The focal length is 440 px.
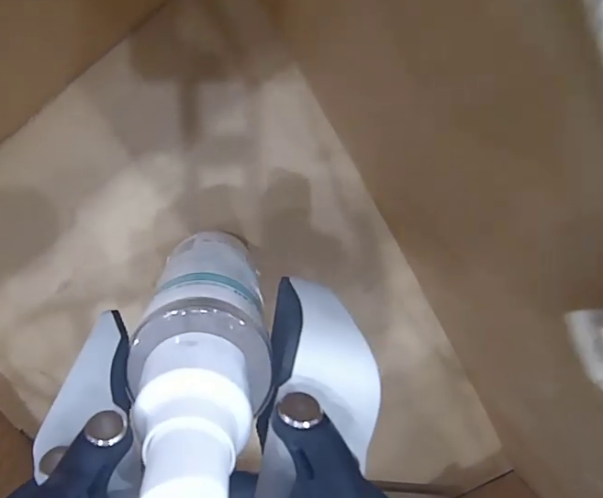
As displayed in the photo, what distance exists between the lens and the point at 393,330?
22.0 centimetres

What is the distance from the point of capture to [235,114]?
0.188 meters

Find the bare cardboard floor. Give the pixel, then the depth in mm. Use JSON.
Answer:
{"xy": [83, 224], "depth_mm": 188}

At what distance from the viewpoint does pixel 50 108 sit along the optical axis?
176 mm

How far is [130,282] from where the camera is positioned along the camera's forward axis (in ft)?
0.649

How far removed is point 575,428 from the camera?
5.32 inches

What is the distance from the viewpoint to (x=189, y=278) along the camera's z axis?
0.377 ft

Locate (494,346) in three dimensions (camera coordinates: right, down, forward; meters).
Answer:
(0.067, 0.035, 0.166)

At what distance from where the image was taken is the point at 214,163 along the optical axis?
191 millimetres

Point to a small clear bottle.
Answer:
(202, 333)

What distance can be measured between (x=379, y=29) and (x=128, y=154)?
4.69 inches

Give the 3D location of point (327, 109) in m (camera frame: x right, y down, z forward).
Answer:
(0.009, -0.055, 0.188)

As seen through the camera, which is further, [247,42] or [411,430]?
[411,430]

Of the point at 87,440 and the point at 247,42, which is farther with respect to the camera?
the point at 247,42

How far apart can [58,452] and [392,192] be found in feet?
0.455

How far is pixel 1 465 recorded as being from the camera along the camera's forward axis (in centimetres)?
19.0

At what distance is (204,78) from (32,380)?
0.553ft

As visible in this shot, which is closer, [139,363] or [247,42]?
[139,363]

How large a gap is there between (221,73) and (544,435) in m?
0.183
